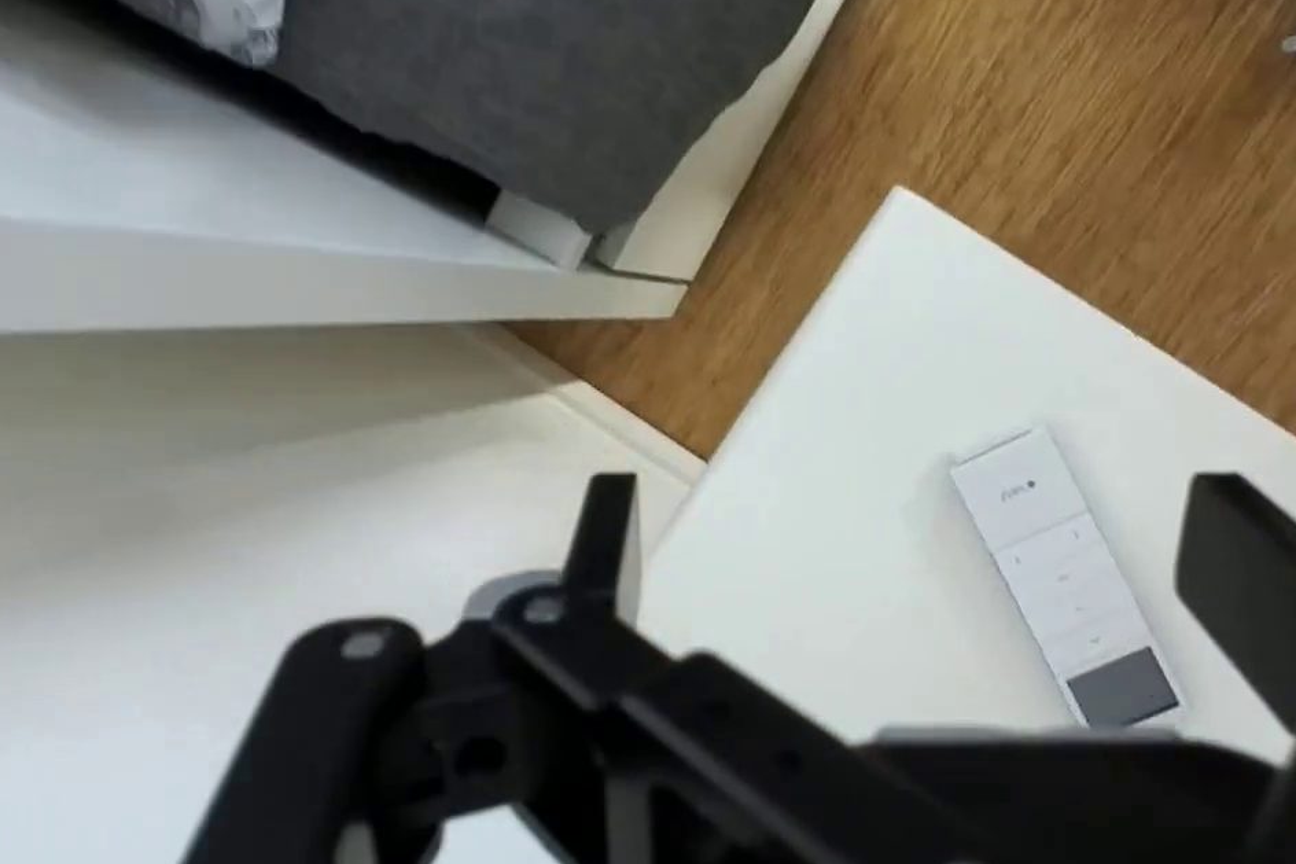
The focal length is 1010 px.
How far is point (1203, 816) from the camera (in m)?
0.086
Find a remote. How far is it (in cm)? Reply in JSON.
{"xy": [1061, 563], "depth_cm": 39.7}
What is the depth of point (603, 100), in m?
0.662
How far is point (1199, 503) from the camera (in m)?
0.156
